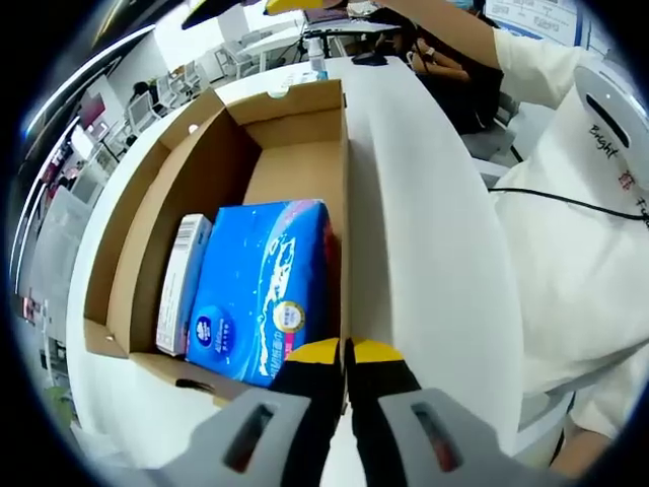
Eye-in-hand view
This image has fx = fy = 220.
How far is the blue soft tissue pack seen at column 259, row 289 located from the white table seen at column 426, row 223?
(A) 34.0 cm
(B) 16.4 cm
(B) 16.4 cm
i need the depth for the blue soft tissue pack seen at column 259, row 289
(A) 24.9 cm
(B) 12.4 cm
(B) 12.4 cm
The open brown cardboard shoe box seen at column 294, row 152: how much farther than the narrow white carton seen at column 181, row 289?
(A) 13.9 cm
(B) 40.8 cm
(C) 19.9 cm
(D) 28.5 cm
(A) 13.9 cm
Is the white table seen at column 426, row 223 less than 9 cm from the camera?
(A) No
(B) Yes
(A) No
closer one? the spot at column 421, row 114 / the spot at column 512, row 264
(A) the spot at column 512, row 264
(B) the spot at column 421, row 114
(A) the spot at column 512, row 264
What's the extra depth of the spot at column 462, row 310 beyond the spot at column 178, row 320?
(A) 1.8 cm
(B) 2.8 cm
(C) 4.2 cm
(C) 4.2 cm
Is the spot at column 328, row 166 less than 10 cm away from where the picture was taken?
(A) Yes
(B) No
(B) No
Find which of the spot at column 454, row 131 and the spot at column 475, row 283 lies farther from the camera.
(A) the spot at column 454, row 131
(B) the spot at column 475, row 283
(A) the spot at column 454, row 131
